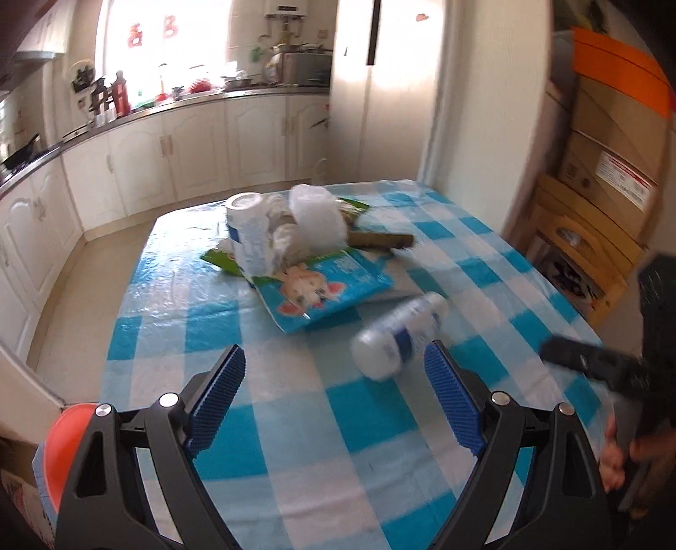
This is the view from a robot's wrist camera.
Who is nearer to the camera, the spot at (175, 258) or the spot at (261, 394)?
The nearer one is the spot at (261, 394).
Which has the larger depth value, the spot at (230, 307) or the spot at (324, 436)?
Farther: the spot at (230, 307)
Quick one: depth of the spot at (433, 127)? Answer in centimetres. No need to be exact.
That's 48 centimeters.
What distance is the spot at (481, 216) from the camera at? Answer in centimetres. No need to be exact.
That's 46 centimeters.
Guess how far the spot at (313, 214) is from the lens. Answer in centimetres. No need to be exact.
Close to 28 centimeters.
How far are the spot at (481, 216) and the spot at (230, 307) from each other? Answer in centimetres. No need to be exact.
Straight line: 48 centimeters.
